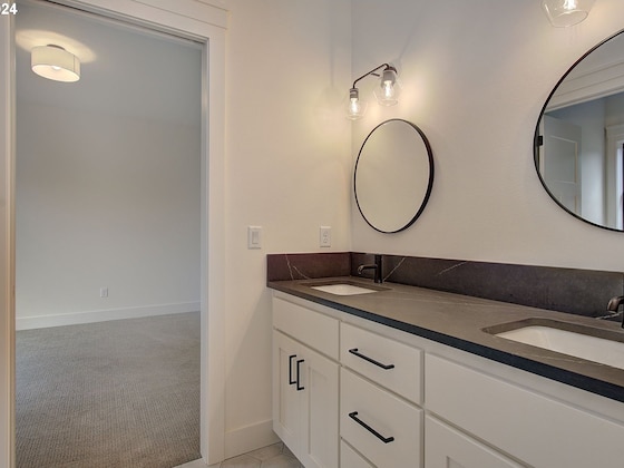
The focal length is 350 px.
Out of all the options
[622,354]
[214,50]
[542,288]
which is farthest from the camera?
[214,50]

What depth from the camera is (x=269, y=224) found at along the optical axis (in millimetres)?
1922

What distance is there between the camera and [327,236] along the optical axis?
2106mm

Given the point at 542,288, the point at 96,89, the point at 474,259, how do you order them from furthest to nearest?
1. the point at 96,89
2. the point at 474,259
3. the point at 542,288

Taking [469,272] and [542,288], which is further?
[469,272]

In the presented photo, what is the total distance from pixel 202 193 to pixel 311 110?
778 millimetres

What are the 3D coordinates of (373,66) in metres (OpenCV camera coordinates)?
(0.35, -0.96, 2.01)

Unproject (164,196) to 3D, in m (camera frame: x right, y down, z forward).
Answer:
(-2.06, -0.52, 5.02)

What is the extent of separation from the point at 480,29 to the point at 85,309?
4994mm

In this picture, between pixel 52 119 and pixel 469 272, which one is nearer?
pixel 469 272

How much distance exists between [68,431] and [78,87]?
3.30m

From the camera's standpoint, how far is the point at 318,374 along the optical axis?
1480mm

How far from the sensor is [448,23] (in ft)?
5.18

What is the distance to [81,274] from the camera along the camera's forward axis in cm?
451

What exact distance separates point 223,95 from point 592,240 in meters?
1.66

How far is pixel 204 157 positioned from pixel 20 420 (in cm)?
191

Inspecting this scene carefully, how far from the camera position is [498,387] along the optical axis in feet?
2.57

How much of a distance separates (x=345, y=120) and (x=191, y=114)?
3127mm

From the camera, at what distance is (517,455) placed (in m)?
0.74

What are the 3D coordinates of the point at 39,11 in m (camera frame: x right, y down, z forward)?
(-1.75, -1.43, 2.33)

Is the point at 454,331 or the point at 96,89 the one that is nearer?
the point at 454,331

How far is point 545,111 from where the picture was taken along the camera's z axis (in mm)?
1217

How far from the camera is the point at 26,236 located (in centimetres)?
421
